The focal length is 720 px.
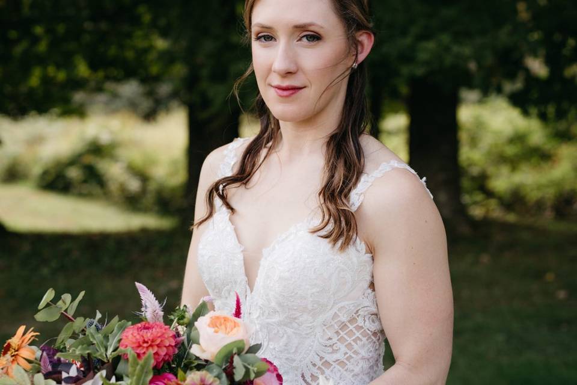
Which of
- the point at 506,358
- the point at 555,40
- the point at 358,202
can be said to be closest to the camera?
the point at 358,202

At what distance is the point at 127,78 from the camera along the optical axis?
12.2 metres

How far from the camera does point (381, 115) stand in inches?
499

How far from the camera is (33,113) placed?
11.9m

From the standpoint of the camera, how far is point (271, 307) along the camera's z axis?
2.42 metres

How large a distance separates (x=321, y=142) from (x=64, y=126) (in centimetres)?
1859

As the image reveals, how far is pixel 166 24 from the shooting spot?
9.98 metres

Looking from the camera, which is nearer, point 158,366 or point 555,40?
point 158,366

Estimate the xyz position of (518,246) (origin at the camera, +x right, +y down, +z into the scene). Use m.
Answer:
(3.54, 0.83, 11.14)

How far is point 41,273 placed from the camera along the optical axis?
31.5ft

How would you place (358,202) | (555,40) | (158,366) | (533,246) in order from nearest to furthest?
(158,366) < (358,202) < (555,40) < (533,246)

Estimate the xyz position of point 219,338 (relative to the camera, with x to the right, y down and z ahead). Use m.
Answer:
(-0.17, 0.36, 1.77)

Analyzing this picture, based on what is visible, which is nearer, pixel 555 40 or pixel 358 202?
pixel 358 202

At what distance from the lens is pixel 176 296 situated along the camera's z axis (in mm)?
8555

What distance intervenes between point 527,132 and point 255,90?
31.5 ft

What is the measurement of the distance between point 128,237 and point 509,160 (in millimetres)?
8512

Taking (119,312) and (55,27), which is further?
(55,27)

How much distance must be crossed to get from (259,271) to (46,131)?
61.2 feet

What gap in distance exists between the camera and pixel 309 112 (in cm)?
244

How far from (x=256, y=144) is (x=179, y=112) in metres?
22.7

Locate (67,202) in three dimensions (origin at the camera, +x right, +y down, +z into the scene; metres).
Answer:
(-5.13, 0.23, 16.75)

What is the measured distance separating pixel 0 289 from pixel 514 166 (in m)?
11.1

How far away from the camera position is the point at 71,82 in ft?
39.9
